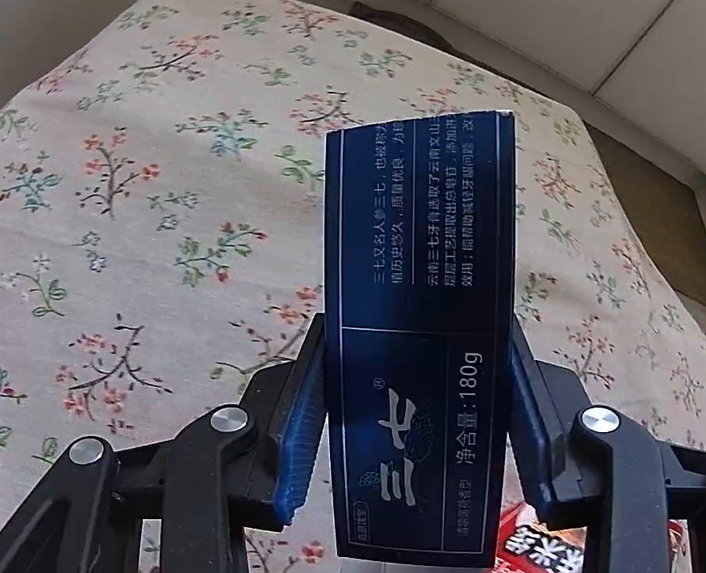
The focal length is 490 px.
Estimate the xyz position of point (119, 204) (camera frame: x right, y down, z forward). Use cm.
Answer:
(-13.1, -4.0, 24.6)

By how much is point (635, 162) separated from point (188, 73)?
1.033 metres

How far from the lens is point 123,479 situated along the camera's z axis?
73mm

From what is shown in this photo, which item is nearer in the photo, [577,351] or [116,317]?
[116,317]

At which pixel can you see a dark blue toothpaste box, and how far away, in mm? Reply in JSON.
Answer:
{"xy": [423, 325], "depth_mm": 100}

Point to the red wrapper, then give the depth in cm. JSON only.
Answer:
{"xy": [533, 563], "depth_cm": 17.1}

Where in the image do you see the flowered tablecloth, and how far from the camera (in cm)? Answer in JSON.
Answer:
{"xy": [47, 262], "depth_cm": 21.8}

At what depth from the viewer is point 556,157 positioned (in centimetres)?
40.0

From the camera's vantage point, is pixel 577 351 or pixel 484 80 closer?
pixel 577 351

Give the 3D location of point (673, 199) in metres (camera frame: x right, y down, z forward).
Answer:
(0.759, -0.185, 0.970)

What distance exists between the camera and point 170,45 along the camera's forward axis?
310 mm

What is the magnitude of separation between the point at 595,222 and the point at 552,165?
0.063 metres

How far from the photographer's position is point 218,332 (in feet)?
0.779

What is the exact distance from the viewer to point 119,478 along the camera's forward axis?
7.3cm

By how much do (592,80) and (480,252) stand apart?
39.29 inches

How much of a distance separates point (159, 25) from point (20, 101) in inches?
4.99

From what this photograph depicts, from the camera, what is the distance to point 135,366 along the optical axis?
21.5 centimetres

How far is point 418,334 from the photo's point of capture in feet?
0.330

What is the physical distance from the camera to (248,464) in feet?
0.252

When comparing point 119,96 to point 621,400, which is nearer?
point 119,96
